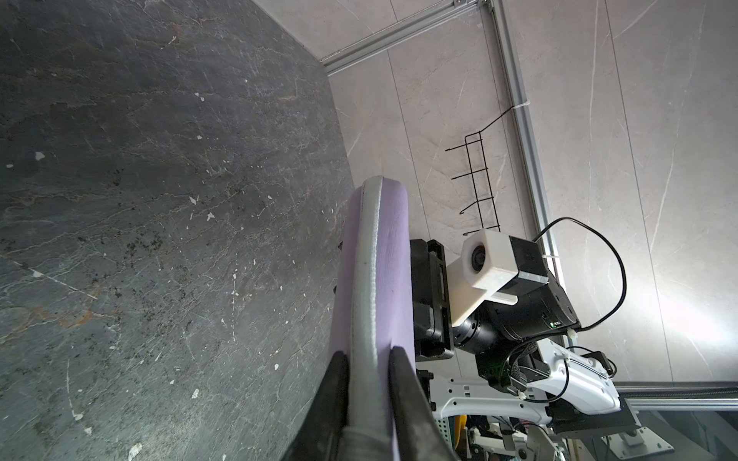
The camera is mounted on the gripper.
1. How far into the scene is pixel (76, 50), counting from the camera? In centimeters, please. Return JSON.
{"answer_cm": 21.4}
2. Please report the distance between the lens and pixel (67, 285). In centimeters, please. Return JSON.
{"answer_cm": 18.3}
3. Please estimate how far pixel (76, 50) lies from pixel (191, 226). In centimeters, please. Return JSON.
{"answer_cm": 16.1}
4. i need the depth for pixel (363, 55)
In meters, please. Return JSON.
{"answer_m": 0.749}
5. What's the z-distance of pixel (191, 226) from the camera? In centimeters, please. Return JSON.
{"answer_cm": 27.7}
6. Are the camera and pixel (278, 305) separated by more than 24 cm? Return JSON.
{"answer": true}
